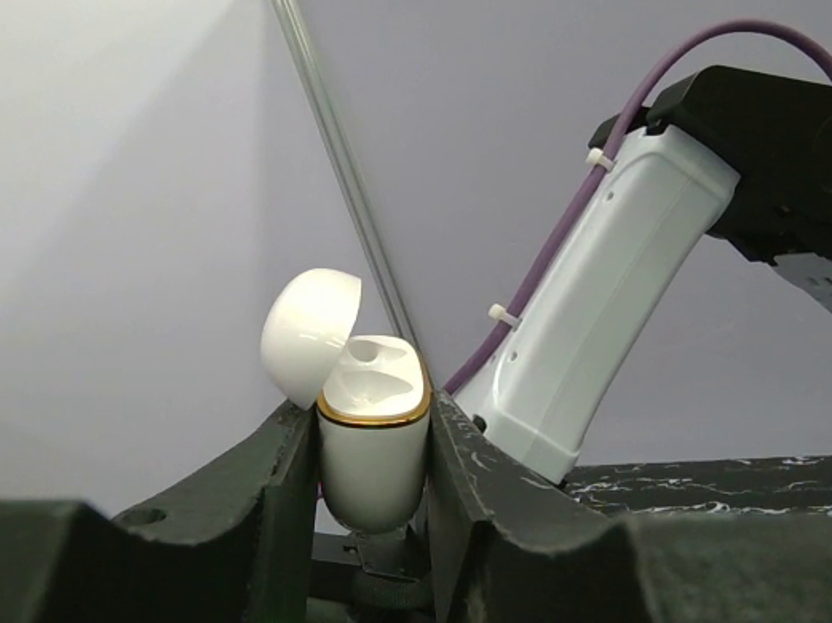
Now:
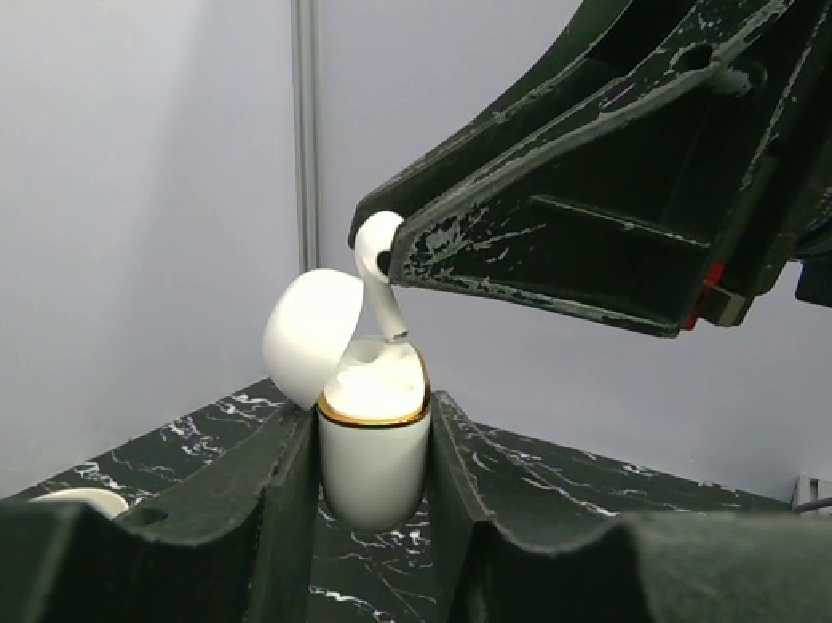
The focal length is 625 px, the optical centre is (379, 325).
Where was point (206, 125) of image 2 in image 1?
[288, 278]
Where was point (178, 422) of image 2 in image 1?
hidden
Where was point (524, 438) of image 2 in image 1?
[670, 464]
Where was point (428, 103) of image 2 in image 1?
[467, 190]
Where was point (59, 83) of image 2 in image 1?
[165, 286]
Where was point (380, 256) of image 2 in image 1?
moved
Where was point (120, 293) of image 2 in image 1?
hidden
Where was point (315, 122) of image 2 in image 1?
[380, 243]
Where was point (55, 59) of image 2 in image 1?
[157, 269]
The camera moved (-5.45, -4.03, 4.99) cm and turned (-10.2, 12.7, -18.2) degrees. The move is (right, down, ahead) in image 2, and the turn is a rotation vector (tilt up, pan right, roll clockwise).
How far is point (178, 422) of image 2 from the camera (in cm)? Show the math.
Same point in image 1: hidden, so can't triangulate
Depth by eye: about 87.5 cm
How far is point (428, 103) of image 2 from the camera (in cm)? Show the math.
Same point in image 1: (467, 190)
Lens distortion: small
With the camera's turn undone = (467, 190) rotated by (10.2, -12.7, 18.2) degrees = (388, 86)
Parallax in x = 388 - 428 = -40 px
Pixels from centre = 388 - 379 = 9 px
Depth = (focal length * move right - pixels from centre * move ahead) / parallax = (625 * (-5.45) - 9 * 4.99) / (-40) = (-3406.25 - 44.91) / (-40) = -3451.16 / (-40) = 86.3 cm
